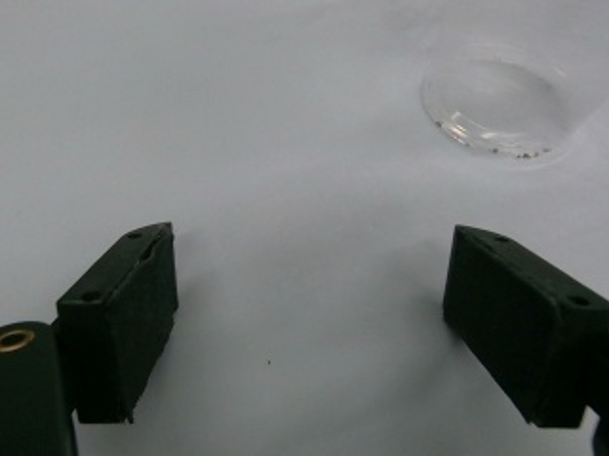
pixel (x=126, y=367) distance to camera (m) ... 0.06
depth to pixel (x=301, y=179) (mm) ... 126
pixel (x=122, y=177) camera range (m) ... 0.12
